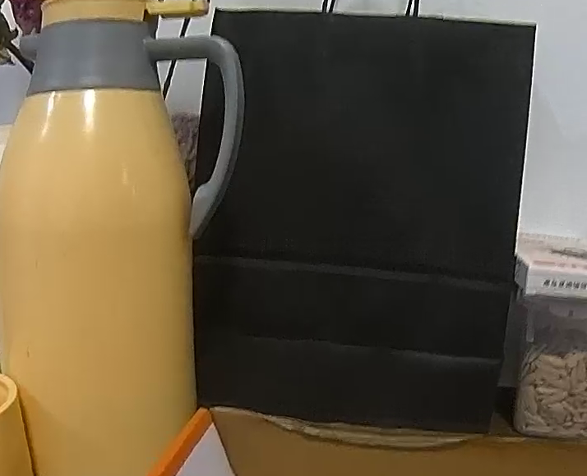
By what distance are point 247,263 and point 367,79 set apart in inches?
6.70

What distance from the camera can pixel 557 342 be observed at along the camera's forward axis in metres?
0.439

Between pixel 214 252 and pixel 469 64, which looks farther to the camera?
pixel 214 252

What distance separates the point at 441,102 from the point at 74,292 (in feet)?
0.946

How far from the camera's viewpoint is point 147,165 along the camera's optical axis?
1.197ft

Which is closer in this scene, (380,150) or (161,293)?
(161,293)

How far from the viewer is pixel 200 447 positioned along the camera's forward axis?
0.309 meters

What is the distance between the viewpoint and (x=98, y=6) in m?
0.348

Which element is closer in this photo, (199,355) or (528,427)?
(528,427)

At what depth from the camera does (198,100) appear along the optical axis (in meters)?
0.571

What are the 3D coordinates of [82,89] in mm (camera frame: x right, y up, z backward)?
(-129, 93, -352)

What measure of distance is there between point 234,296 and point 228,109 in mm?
175

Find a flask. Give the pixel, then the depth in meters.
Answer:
(101, 256), 0.349 meters

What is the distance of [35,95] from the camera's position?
357mm

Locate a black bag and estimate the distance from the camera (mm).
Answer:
[364,215], 467 mm

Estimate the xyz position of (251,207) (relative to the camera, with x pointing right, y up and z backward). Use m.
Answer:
(-0.033, 0.025, -0.484)

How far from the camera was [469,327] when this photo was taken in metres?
0.455

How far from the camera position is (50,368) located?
34.9cm

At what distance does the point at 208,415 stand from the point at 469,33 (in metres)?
0.324
